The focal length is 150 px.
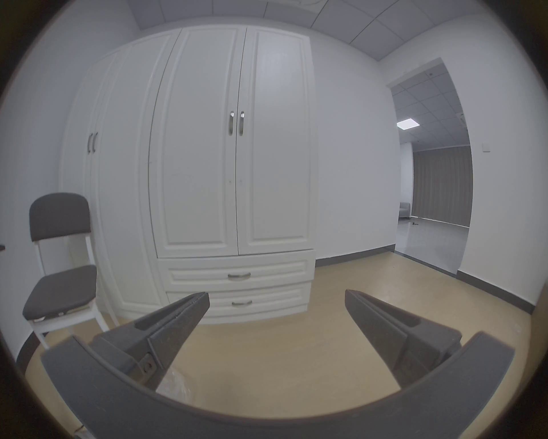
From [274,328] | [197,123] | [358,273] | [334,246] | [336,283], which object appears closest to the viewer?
[197,123]

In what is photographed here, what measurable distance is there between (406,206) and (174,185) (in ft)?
21.53

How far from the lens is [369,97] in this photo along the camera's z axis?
50.84 inches

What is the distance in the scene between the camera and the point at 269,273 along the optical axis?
71.4 centimetres

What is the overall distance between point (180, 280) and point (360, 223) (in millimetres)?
1705

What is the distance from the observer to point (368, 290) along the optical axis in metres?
1.00

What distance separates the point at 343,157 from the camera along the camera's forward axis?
1.32 m

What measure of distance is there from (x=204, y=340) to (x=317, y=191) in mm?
982

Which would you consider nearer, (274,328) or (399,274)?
(274,328)

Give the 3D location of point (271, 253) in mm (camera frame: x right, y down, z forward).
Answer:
(-14, 162, 715)

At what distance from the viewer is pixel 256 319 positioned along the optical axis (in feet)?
2.56

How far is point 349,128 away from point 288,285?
5.126 ft

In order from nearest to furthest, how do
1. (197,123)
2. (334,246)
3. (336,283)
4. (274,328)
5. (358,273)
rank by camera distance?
(197,123), (274,328), (336,283), (358,273), (334,246)

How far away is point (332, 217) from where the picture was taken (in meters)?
1.41

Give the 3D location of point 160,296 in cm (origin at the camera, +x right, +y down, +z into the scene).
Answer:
(-60.5, 40.8, 61.4)

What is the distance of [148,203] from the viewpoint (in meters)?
0.54

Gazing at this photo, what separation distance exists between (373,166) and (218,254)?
177.2cm

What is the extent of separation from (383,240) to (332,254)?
84.6cm

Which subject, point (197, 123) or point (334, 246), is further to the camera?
point (334, 246)

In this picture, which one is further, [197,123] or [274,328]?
[274,328]

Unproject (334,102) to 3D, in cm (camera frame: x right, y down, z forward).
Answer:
(61.6, -118.5, 119.8)

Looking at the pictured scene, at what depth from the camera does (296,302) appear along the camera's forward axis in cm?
81.1

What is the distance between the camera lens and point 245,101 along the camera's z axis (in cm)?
56.3
